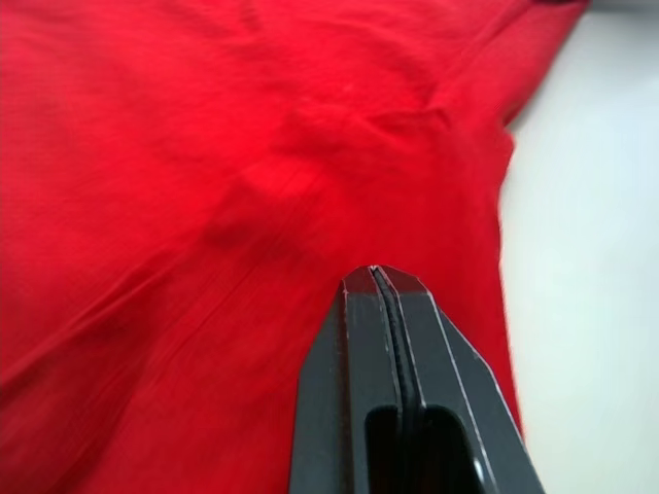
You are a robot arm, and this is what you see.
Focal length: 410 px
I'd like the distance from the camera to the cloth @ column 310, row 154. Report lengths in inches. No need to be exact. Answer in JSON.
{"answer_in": 5}
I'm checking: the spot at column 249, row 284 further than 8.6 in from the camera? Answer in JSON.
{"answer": false}
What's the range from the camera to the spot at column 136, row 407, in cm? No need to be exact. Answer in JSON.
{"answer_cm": 9}
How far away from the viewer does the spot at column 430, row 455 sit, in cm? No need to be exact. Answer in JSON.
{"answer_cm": 6}
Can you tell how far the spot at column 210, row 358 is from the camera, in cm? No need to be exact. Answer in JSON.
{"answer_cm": 9}
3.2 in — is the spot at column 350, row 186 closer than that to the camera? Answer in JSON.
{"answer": false}
